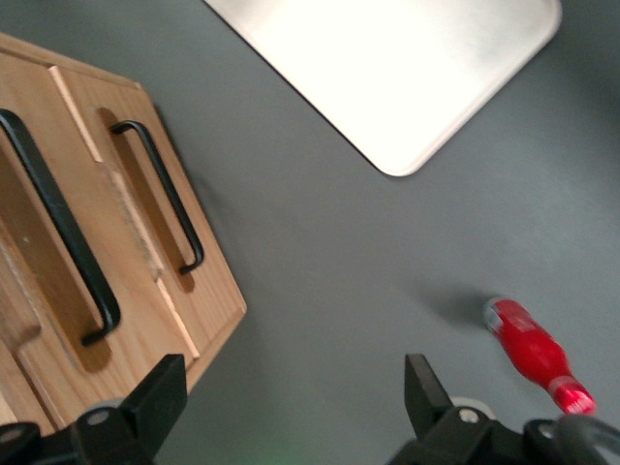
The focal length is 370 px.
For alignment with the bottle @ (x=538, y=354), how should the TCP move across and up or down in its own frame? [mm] In the tool frame, pointing the fingers straight at the bottle @ (x=538, y=354) calls for a shift of 239 millimeters right and 100 millimeters down.
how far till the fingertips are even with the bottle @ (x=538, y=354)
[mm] The along-axis distance from the fingertips to the bottle @ (x=538, y=354) works out to 217 millimeters.
